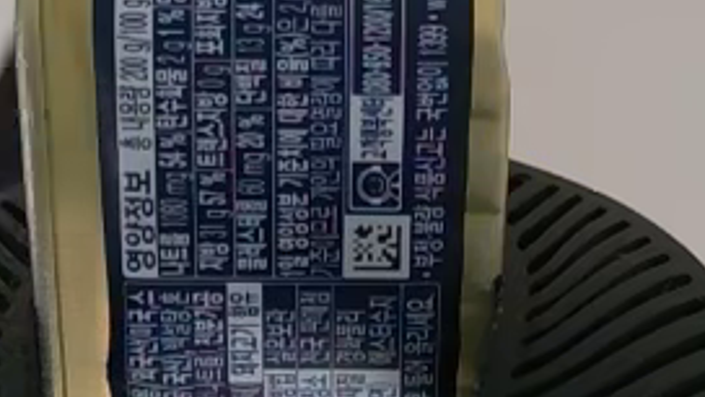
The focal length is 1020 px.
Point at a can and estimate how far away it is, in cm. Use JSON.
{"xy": [268, 94], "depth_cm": 9.6}
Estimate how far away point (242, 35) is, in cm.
9.6
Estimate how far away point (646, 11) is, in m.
0.227
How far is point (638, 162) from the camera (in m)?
0.234
